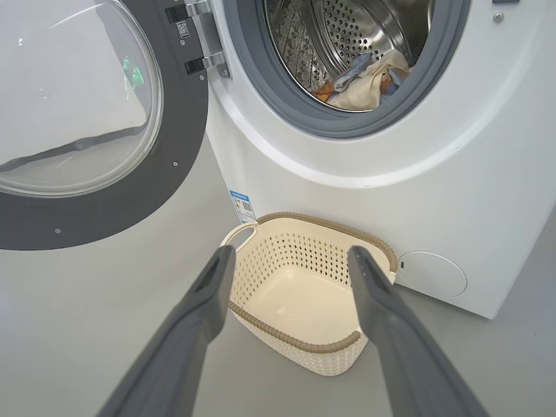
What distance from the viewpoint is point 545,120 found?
0.806 ft

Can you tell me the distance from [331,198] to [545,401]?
38.9cm

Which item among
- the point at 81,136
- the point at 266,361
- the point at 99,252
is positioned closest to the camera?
the point at 81,136

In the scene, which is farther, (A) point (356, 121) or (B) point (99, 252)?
(B) point (99, 252)

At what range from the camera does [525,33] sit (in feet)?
0.754

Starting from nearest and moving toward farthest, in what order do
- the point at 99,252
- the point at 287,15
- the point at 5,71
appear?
the point at 5,71, the point at 287,15, the point at 99,252

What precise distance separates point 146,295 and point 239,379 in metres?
0.302

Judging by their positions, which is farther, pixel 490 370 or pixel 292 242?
pixel 292 242

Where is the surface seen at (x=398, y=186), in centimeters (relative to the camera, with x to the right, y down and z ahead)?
(16.5, -2.9, 38.4)

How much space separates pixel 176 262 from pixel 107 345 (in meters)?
0.215

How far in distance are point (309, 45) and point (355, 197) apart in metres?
0.396

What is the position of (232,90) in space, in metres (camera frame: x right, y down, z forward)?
(-0.077, -0.202, 0.487)

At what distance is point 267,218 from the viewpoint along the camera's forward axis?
54.9 cm

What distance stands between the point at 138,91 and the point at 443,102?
1.273 ft

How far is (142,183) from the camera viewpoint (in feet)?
1.463

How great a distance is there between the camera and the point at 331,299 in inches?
20.97

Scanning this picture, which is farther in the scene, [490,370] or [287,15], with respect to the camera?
[287,15]

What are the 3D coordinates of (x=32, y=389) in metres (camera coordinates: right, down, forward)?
(-0.437, 0.322, 0.488)

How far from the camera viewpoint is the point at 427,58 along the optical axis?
0.942ft

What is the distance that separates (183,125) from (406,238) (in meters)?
0.388

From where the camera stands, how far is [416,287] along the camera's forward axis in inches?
18.65

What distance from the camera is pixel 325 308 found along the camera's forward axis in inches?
20.42

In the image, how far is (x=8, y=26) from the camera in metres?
0.285
